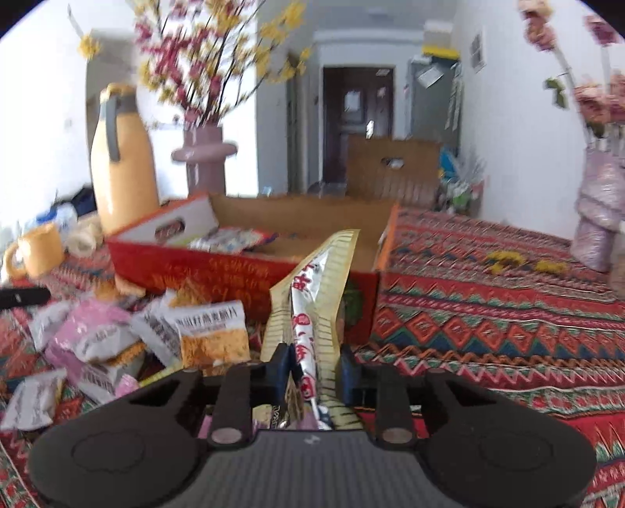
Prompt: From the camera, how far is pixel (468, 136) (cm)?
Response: Around 205.3 cm.

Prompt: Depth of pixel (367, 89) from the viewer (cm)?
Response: Around 379.0 cm.

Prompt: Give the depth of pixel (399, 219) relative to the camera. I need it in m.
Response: Around 0.558 m.

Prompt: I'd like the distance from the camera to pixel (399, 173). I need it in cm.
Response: Around 108.7 cm.

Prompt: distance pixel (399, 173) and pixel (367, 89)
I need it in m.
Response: Around 3.775 m.

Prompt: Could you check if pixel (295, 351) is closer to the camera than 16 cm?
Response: Yes.

